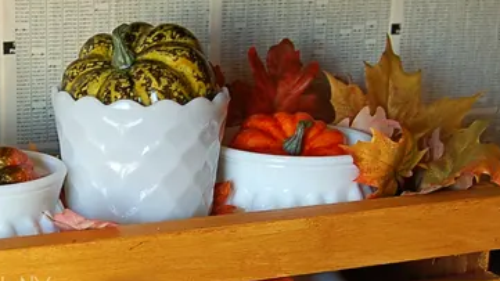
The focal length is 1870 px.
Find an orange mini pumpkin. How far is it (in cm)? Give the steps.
Pixel: (288, 136)
Opposite edges: (237, 133), (344, 140)
Size in the image = sqrt((344 - 237)^2 + (140 - 133)^2) = 107 px
Real size: about 8.2 cm
Depth = focal length * real size / size in the image = 1870 * 8.2 / 107 = 143.3 cm
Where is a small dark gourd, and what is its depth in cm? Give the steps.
Pixel: (141, 67)
Opposite edges: (64, 71), (211, 65)
Size in the image = sqrt((211 - 64)^2 + (71 - 65)^2) = 147 px
Real size: about 10.7 cm
Depth = focal length * real size / size in the image = 1870 * 10.7 / 147 = 136.1 cm
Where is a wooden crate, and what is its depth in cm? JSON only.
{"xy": [119, 270], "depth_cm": 130.3}
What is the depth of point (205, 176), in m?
1.40
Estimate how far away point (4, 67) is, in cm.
148.9
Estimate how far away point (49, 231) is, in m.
1.33
